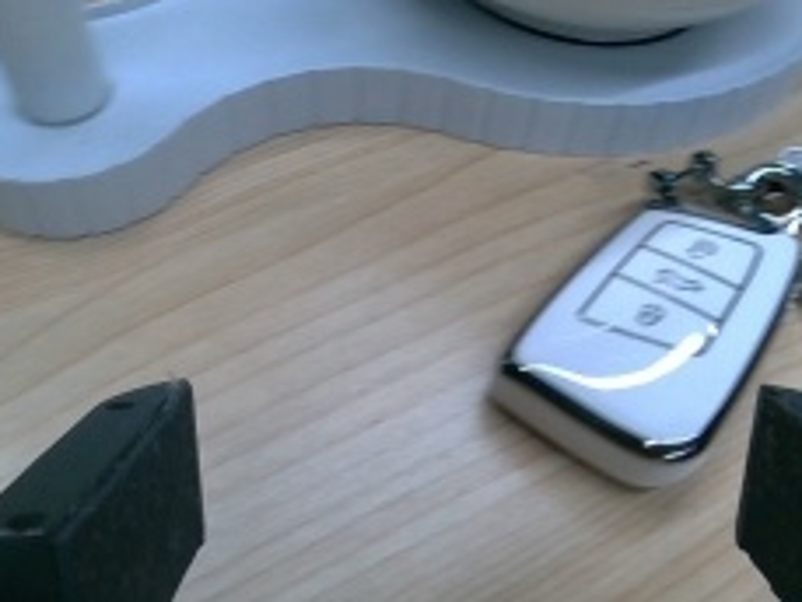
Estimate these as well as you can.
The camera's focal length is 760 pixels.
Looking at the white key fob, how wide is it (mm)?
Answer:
36
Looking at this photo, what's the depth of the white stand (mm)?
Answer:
159
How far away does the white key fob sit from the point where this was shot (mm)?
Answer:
135
